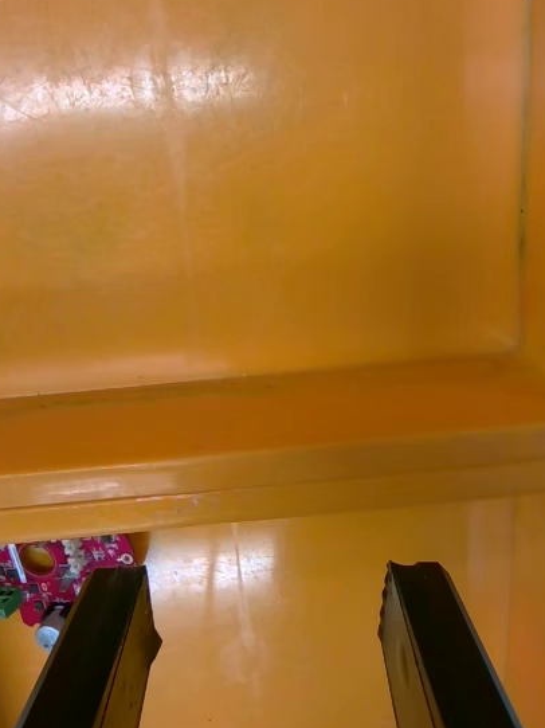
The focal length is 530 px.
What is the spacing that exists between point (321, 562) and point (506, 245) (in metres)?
0.188

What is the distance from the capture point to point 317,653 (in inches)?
12.28

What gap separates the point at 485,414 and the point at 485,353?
58 mm

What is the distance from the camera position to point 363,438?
197 mm

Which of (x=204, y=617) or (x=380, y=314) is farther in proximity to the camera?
(x=204, y=617)

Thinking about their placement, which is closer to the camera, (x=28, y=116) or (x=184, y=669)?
(x=28, y=116)

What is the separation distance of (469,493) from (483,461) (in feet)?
0.047

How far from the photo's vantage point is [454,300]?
24.5 cm

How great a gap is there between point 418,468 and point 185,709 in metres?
0.234

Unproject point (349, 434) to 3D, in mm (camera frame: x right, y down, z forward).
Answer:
(29, 26, 200)

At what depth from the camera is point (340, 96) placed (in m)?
0.214

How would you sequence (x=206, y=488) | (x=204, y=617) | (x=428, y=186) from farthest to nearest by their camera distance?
(x=204, y=617)
(x=428, y=186)
(x=206, y=488)

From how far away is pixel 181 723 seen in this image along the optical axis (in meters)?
0.328

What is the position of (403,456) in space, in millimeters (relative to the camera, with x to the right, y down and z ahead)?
(49, 34, 198)

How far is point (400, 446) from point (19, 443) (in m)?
0.151

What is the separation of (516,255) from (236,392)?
14.2 cm

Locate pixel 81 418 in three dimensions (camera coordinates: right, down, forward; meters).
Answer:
(-0.084, 0.024, 0.232)

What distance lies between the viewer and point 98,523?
20.5 centimetres

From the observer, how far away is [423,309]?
246 millimetres

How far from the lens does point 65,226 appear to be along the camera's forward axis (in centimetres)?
22.9

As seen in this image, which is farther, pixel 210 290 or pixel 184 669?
pixel 184 669

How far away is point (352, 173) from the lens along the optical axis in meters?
0.225

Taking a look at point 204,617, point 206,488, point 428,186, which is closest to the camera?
point 206,488
